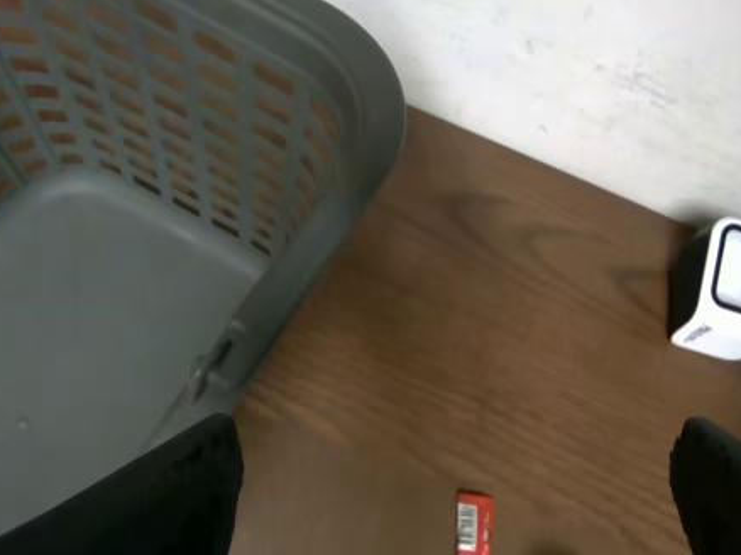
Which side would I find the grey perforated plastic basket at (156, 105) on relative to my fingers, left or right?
left
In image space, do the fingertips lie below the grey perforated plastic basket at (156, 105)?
yes
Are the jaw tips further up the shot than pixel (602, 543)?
yes
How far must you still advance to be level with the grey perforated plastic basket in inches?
12.2
